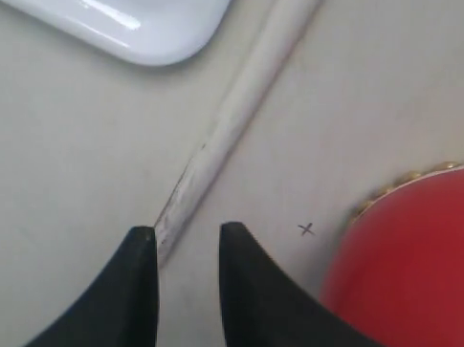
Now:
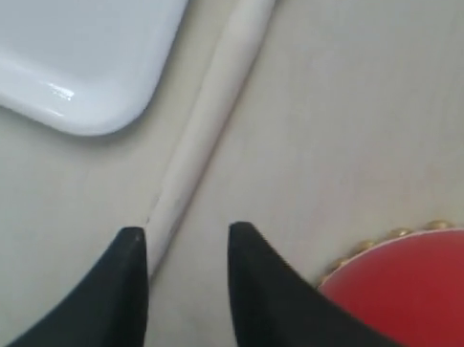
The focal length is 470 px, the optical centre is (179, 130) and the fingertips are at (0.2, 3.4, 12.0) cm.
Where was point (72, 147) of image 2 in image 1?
[134, 75]
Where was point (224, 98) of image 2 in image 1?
[288, 33]
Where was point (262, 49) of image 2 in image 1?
out of view
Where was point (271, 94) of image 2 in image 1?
[336, 29]
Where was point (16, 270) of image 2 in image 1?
[78, 187]
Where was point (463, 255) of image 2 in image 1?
out of view
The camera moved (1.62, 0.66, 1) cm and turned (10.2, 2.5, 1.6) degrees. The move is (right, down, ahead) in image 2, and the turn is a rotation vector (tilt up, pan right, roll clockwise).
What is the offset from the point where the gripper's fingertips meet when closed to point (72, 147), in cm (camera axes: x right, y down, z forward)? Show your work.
Match in image 1: (134, 75)
Lens distortion: small
Corrected for the turn = (134, 75) rotated by (-10.2, -2.5, -1.6) degrees = (113, 160)
Parallax in x = 113 - 72 = 41 px
Pixels from centre = 113 - 179 = -66 px
Depth = (focal length * move right - pixels from centre * move ahead) / parallax = (470 * 1.62 - (-66) * 1) / 41 = (761.4 - (-66)) / 41 = 827.4 / 41 = 20.2 cm
Right of the camera = (x - centre x) * depth / focal length = (72 - 179) * 20.2 / 470 = -4.6 cm
Down from the camera = (y - centre y) * depth / focal length = (147 - 130) * 20.2 / 470 = 0.7 cm
Offset = (right, down, depth) - fingertips = (-4.6, 0.7, 20.2) - (0.2, 3.4, 12.0) = (-4.8, -2.7, 8.2) cm
Between the fingers? no
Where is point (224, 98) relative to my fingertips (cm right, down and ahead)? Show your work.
Match in image 1: (288, 33)
Lens distortion: small
Corrected for the turn = (288, 33) rotated by (-10.2, -2.5, -1.6) degrees = (263, 116)
Parallax in x = 263 - 224 = 39 px
Pixels from centre = 263 - 179 = 84 px
Depth = (focal length * move right - pixels from centre * move ahead) / parallax = (470 * 1.62 - 84 * 1) / 39 = (761.4 - 84) / 39 = 677.4 / 39 = 17.4 cm
Right of the camera = (x - centre x) * depth / focal length = (224 - 179) * 17.4 / 470 = 1.7 cm
Down from the camera = (y - centre y) * depth / focal length = (98 - 130) * 17.4 / 470 = -1.2 cm
Offset = (right, down, depth) - fingertips = (1.7, -1.2, 17.4) - (0.2, 3.4, 12.0) = (1.5, -4.6, 5.4) cm
Between the fingers? no
